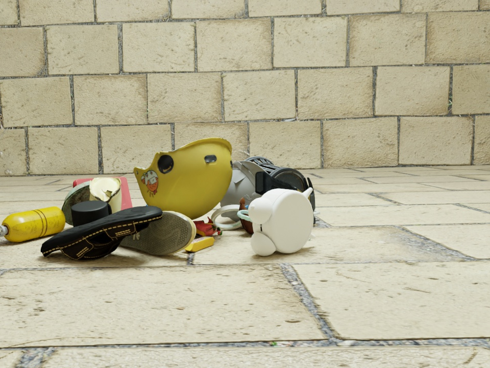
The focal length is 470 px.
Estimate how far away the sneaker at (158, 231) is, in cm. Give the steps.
Edges: (120, 245), (195, 225)
Physical size across the view ≈ 16.5 cm
Size in pixels = √((195 − 120)² + (245 − 225)²) = 78 px
Distance from the camera = focal length × physical size / size in pixels = 470 × 16.5 / 78 = 99.4 cm
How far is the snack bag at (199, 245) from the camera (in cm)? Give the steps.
Edges: (184, 249), (214, 238)
Physical size across the view ≈ 6.7 cm
Size in pixels = √((214 − 184)² + (249 − 238)²) = 32 px
Distance from the camera = focal length × physical size / size in pixels = 470 × 6.7 / 32 = 98.4 cm
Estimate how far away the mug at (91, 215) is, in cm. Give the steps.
Edges: (71, 219), (110, 206)
Physical size across the view ≈ 9.0 cm
Size in pixels = √((110 − 71)² + (219 − 206)²) = 41 px
Distance from the camera = focal length × physical size / size in pixels = 470 × 9.0 / 41 = 103.2 cm
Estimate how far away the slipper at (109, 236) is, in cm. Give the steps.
Edges: (42, 253), (162, 212)
Physical size across the view ≈ 25.2 cm
Size in pixels = √((162 − 42)² + (253 − 212)²) = 127 px
Distance from the camera = focal length × physical size / size in pixels = 470 × 25.2 / 127 = 93.3 cm
